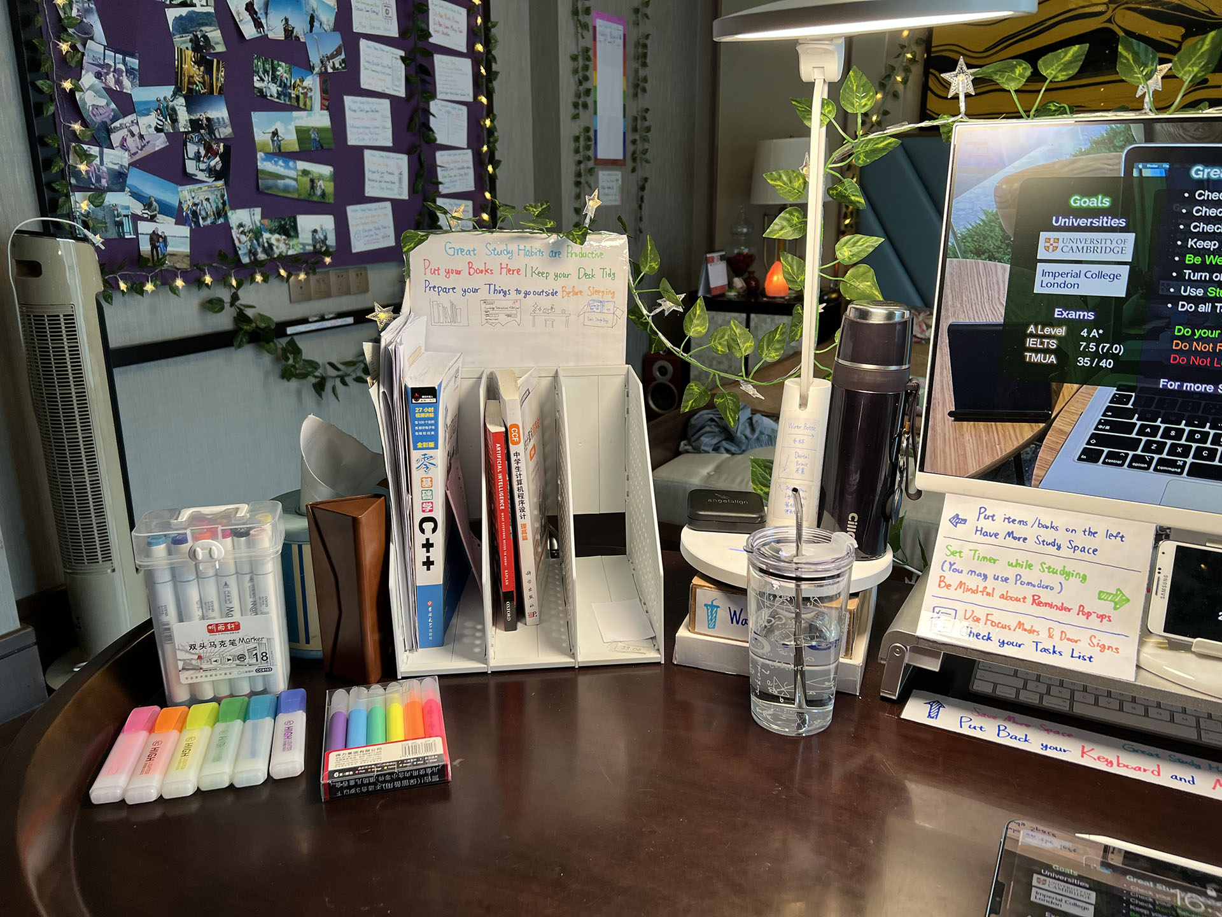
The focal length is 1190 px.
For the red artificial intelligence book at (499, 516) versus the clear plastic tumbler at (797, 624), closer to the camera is the clear plastic tumbler.
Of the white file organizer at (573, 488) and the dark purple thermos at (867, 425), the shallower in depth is the dark purple thermos.
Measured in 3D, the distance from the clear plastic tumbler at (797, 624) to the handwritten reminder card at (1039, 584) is 0.230 m.
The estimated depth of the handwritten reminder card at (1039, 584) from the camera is 1.053 m.
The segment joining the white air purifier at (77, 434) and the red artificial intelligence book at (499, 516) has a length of 1.170 m.
